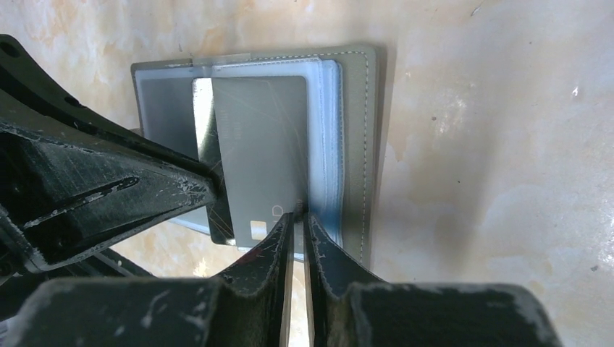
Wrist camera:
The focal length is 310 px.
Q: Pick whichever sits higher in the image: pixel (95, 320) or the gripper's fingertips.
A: In the image, the gripper's fingertips appear higher than pixel (95, 320).
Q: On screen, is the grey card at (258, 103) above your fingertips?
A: Yes.
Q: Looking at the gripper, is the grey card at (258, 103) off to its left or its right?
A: Hmm, left.
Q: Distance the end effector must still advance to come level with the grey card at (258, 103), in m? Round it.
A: Something like 0.04 m.
